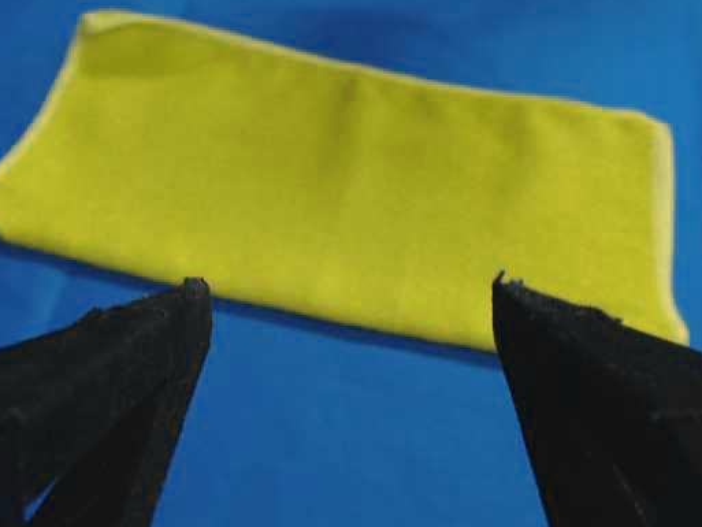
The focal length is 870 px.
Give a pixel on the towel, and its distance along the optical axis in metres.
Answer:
(334, 196), 0.366 metres

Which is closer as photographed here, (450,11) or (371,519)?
(371,519)

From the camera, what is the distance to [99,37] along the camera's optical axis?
41.0 cm

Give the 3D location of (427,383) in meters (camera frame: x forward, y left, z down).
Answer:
(0.335, -0.029, 0.046)

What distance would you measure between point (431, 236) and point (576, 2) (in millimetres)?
179

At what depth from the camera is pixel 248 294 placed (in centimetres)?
34.3

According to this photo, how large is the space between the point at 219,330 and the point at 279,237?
0.045 meters

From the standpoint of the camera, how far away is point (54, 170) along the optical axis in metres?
0.372

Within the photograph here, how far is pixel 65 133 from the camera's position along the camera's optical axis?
0.387 meters

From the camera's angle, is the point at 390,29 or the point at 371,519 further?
the point at 390,29

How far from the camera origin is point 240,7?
0.444 m

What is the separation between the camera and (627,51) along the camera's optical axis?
434mm

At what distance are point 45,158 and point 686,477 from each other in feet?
1.113

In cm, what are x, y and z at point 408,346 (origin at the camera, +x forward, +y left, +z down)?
(34.2, -2.3, 3.3)

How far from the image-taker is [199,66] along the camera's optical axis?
40.9cm

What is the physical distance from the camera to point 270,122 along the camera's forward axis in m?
0.394

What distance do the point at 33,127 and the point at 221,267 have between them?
11.7 centimetres

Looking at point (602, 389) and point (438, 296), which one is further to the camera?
point (438, 296)
